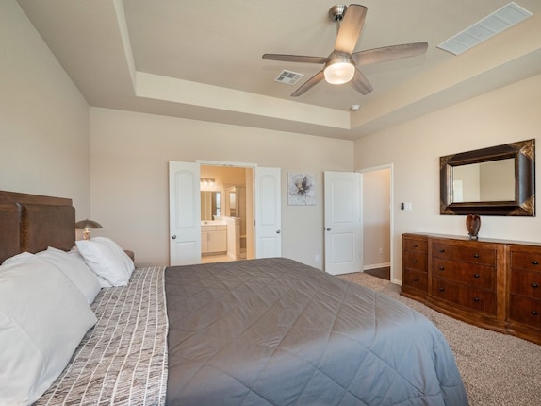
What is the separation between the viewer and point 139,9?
2.30m

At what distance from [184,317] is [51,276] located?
600 mm

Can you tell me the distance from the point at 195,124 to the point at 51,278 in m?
3.40

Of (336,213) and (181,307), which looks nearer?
(181,307)

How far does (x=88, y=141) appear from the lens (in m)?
3.58

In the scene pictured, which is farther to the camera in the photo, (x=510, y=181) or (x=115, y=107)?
(x=115, y=107)

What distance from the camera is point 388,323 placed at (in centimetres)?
123

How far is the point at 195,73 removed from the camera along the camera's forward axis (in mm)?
3319

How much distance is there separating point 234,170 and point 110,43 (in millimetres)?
5260

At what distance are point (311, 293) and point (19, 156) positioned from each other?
218 centimetres

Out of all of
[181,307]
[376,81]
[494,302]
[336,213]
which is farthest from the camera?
[336,213]

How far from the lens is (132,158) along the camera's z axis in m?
3.83

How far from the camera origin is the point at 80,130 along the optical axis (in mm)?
3246

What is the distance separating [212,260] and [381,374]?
5759mm

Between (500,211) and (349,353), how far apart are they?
2979 millimetres

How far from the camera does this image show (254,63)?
3.08 m

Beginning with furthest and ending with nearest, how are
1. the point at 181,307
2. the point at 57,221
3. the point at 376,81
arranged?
the point at 376,81
the point at 57,221
the point at 181,307

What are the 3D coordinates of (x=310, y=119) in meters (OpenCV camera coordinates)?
(0.66, -1.35, 4.25)

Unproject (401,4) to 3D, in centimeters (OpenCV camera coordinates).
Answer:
(110, -164, 216)

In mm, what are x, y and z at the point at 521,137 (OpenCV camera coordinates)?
(2745, -711, 2725)

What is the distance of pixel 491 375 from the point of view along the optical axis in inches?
72.9

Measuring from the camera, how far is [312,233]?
4883 millimetres

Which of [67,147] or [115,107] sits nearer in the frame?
[67,147]
